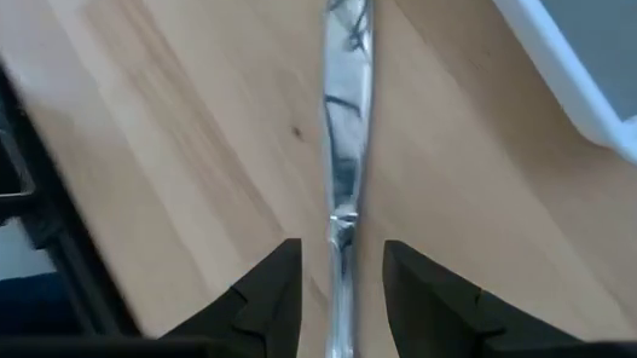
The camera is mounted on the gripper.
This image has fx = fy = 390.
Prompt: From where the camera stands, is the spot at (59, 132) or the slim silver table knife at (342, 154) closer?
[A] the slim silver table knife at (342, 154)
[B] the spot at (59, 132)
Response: [A] the slim silver table knife at (342, 154)

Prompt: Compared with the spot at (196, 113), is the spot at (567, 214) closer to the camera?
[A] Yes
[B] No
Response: [A] Yes

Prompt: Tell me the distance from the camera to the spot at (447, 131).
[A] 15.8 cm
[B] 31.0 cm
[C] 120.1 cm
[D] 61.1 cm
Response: [A] 15.8 cm

